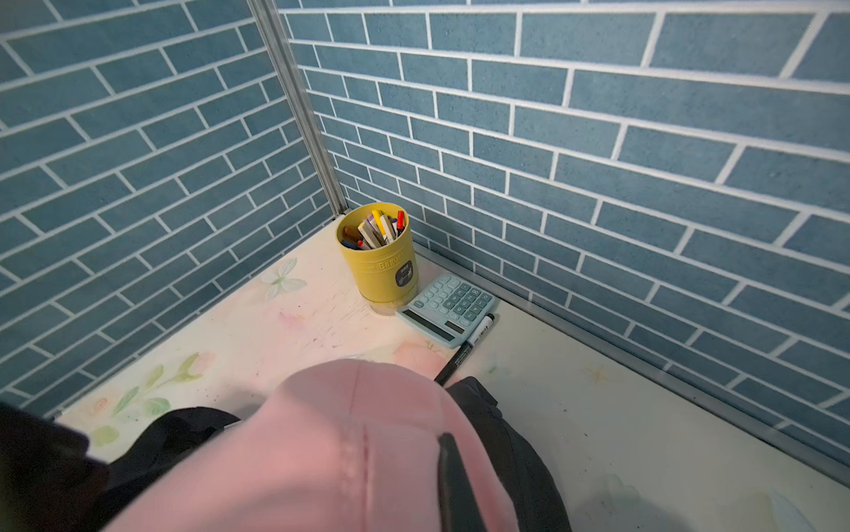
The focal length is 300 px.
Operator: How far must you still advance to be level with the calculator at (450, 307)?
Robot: about 37.8 cm
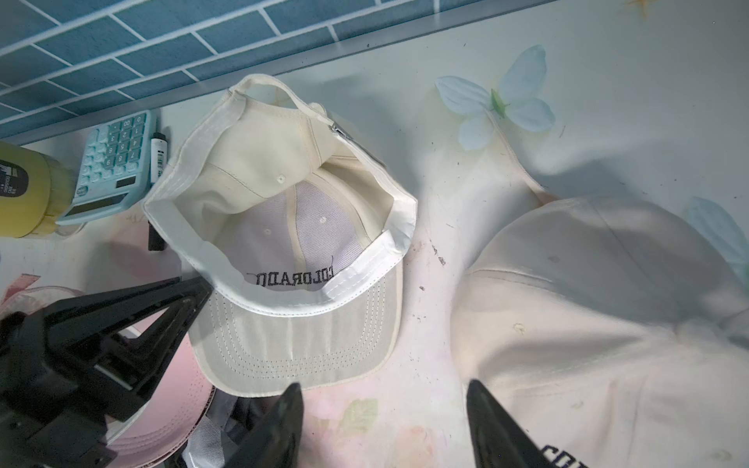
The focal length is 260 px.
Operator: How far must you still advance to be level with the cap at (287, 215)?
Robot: about 22.6 cm
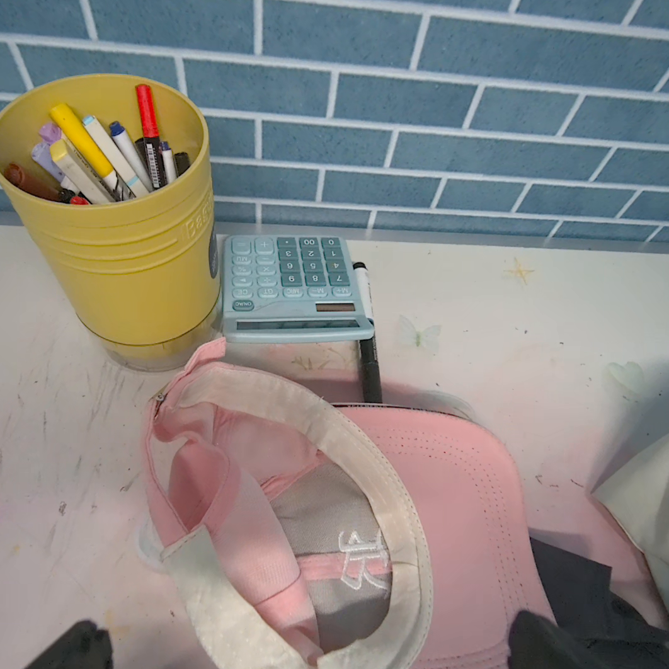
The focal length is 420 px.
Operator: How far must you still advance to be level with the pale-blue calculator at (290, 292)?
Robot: about 29.7 cm
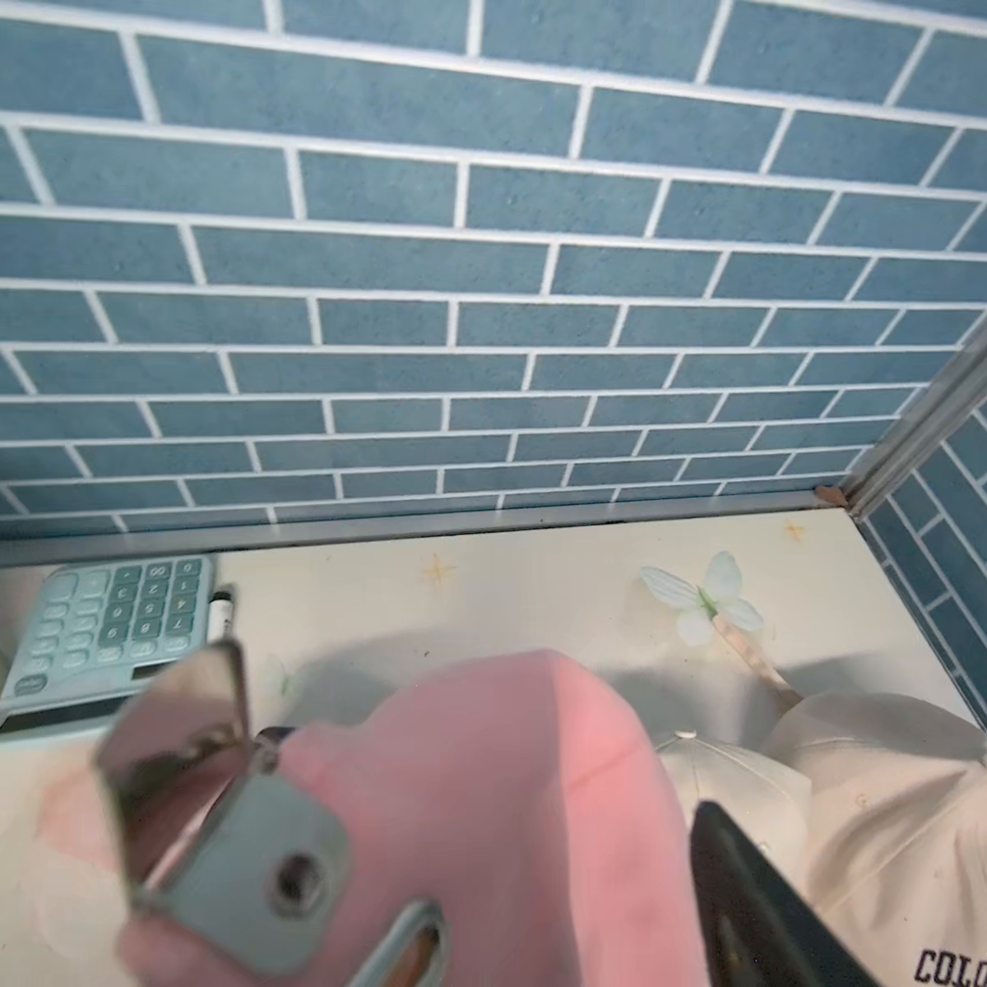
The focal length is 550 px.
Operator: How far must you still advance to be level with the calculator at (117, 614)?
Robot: about 27.7 cm
